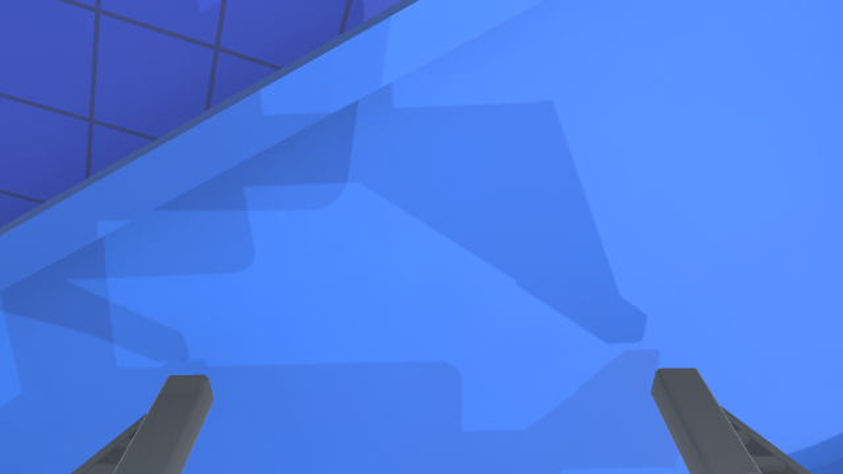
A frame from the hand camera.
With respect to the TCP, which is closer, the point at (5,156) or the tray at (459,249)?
the tray
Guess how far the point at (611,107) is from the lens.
roughly 9.1 cm
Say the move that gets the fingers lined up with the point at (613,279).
3.4 cm to the right; 1.8 cm up
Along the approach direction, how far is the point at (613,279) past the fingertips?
roughly 0.9 cm
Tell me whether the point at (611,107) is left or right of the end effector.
right
